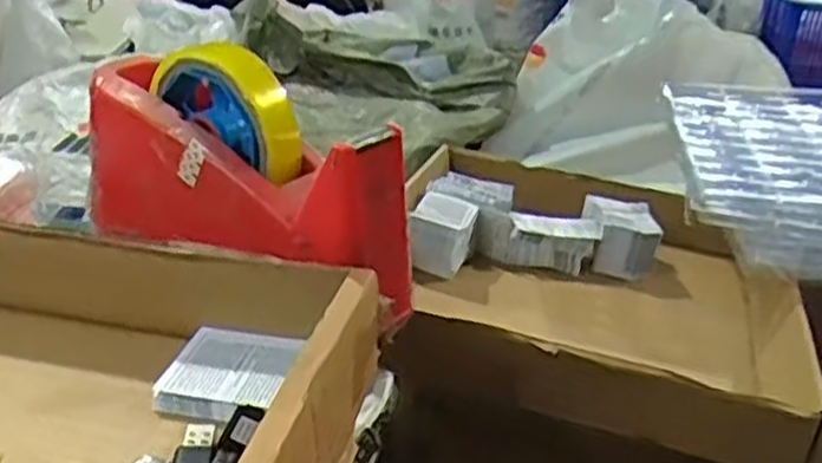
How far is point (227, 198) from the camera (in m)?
0.41
